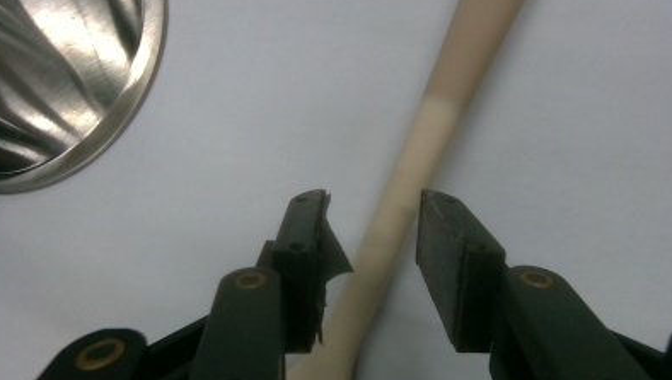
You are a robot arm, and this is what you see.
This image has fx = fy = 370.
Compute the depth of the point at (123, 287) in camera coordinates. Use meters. 0.157 meters
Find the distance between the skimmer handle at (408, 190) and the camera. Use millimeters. 125 millimeters
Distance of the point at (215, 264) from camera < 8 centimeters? No
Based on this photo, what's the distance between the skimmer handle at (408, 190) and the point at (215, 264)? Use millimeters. 83 millimeters
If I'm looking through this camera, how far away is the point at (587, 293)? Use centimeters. 12.3 centimeters
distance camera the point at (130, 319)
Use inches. 6.1 inches
